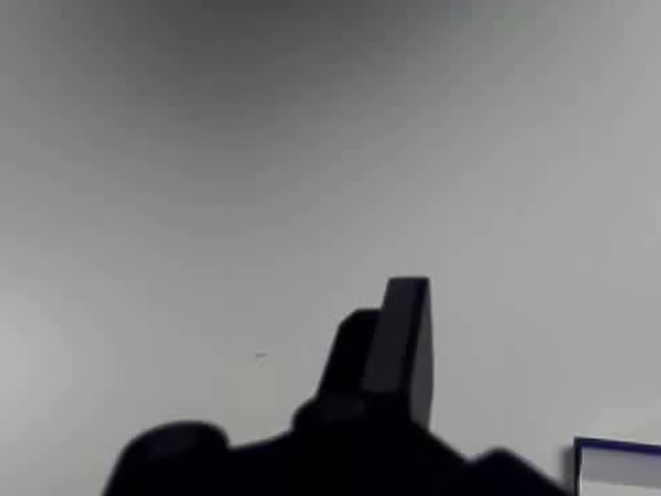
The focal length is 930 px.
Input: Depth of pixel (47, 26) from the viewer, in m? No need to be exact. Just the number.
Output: 0.60
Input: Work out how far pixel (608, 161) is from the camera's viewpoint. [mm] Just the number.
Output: 490
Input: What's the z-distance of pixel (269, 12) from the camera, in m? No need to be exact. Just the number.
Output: 0.54
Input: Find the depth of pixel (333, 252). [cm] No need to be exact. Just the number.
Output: 58
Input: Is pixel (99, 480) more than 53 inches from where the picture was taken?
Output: no
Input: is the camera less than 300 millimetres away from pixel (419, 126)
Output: no
